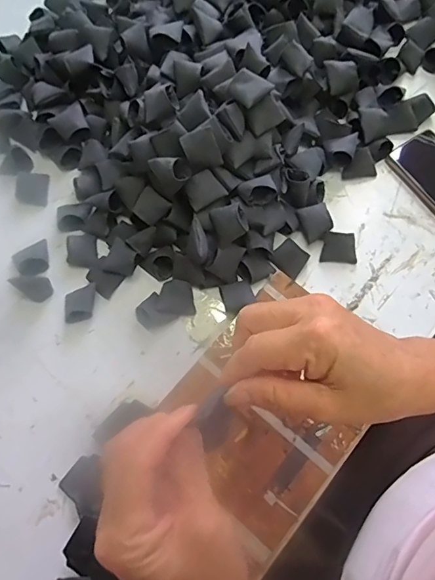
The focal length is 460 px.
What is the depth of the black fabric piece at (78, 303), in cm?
51.8
